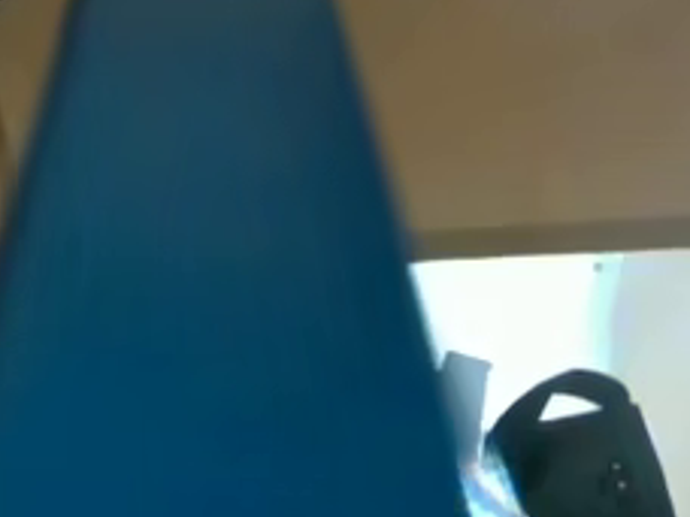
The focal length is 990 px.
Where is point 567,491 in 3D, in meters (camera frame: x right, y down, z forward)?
(0.059, 0.063, 0.281)

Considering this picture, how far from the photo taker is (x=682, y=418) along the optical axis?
145.00 inches

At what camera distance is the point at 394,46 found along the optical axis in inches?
34.71

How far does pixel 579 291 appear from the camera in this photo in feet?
10.971

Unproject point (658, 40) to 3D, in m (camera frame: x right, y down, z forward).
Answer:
(0.272, -0.194, 0.898)

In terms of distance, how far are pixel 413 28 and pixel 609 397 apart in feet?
2.035

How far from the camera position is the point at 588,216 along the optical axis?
1.008 m

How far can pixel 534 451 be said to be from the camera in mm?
288

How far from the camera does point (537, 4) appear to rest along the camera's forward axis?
2.852 ft

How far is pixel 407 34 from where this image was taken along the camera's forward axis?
87.7cm

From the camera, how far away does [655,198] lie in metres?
1.001

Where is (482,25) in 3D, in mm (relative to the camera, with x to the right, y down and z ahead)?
(118, -206, 877)

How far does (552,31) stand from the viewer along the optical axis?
886mm
